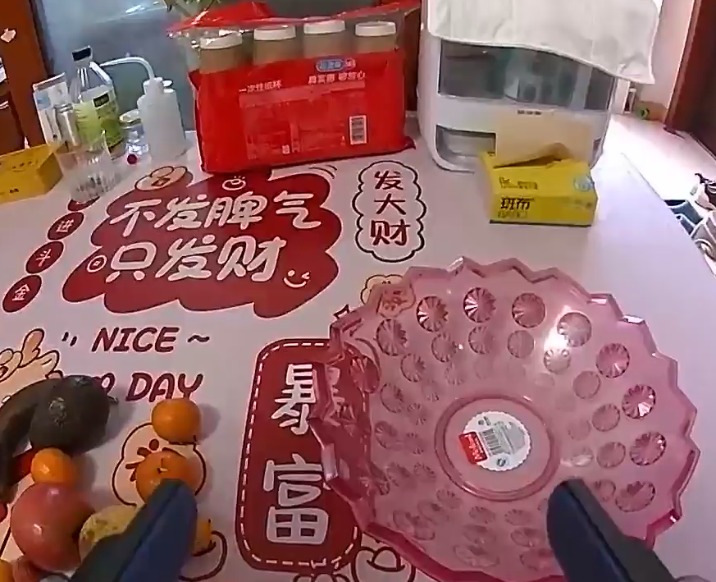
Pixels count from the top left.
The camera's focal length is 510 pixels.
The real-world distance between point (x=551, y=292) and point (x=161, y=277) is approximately 40 cm.
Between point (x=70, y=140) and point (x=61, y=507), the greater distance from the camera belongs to point (x=70, y=140).
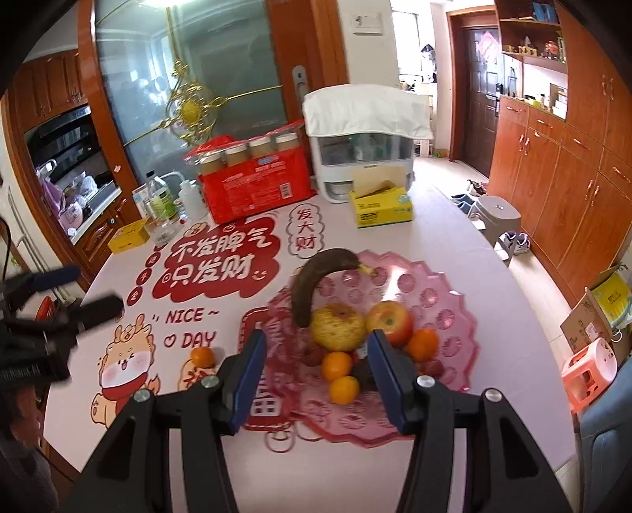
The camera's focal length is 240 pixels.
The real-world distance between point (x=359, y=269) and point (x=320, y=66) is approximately 58 cm.
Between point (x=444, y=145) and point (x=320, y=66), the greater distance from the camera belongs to point (x=444, y=145).
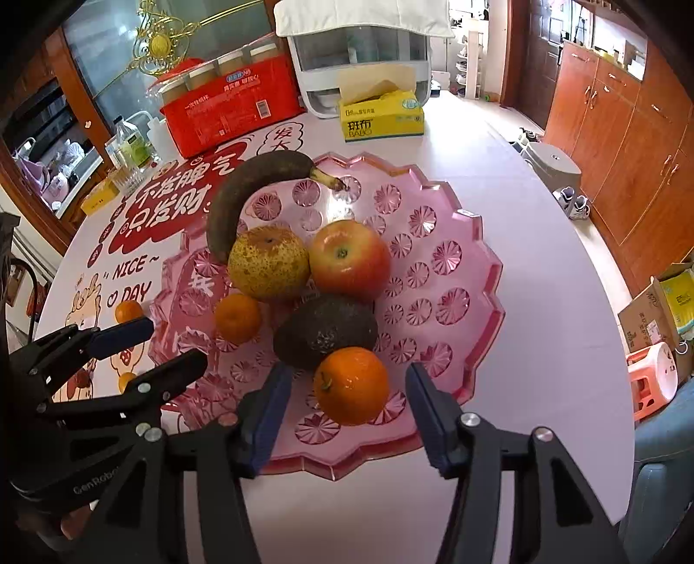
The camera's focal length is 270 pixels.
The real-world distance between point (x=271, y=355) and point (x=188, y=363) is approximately 9 cm.
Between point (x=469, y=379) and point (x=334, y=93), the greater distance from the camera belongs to point (x=334, y=93).
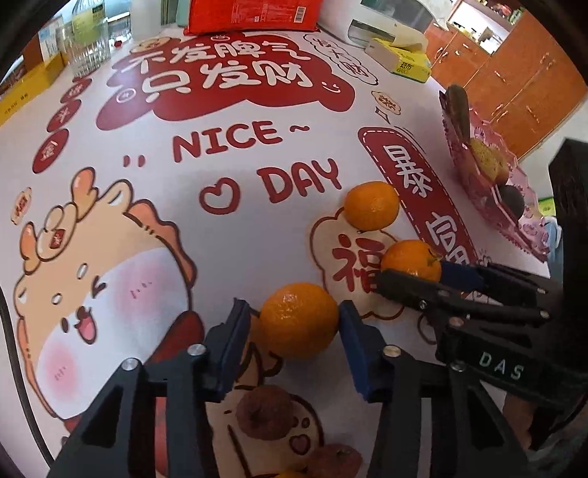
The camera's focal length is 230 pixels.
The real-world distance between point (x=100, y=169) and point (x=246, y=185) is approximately 13 cm.
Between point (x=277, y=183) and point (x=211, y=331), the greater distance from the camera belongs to point (x=277, y=183).
